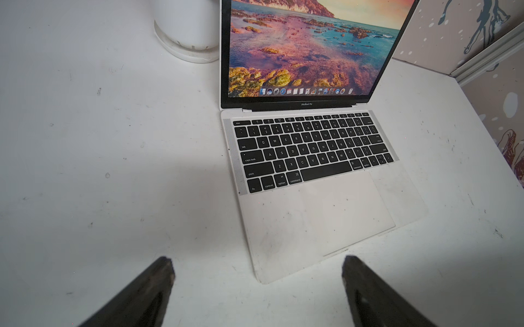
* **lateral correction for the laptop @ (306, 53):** right
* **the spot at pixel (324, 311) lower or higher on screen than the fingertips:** lower
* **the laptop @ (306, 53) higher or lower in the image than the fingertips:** higher
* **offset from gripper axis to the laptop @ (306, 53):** right 7 cm, up 10 cm
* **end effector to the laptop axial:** 23 cm
